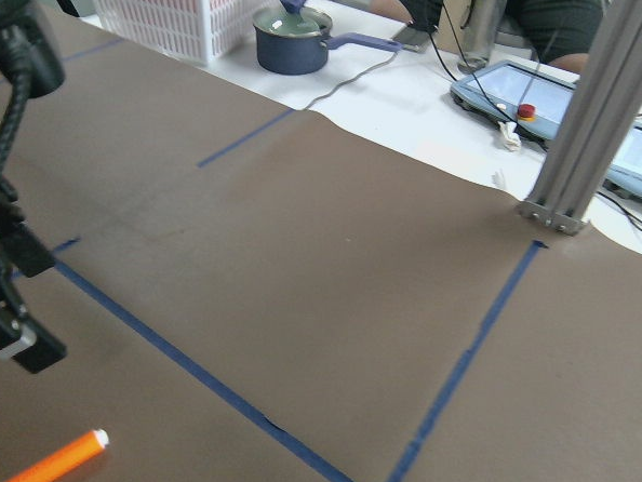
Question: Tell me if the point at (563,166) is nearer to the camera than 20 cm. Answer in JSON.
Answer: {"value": false}

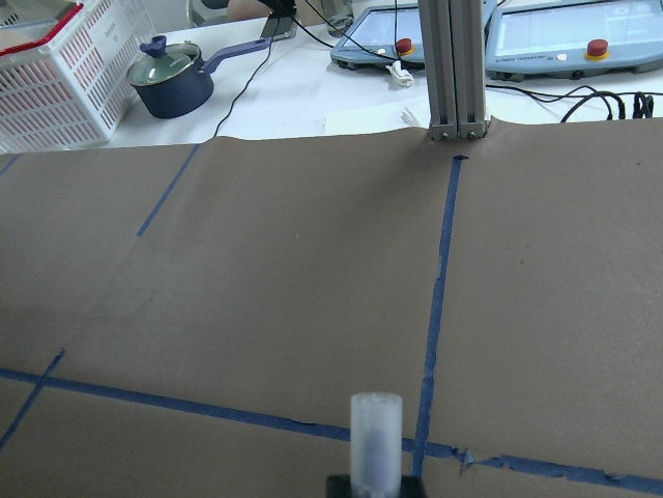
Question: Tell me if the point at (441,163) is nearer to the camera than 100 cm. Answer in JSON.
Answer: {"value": true}

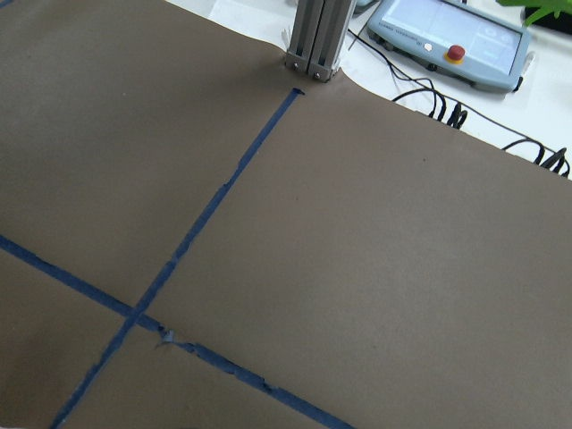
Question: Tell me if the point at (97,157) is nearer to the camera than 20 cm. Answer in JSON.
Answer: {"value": false}

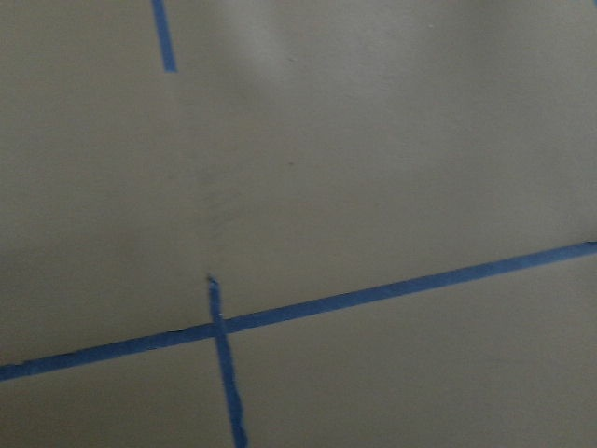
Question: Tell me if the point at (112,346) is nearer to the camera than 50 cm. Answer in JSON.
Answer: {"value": true}

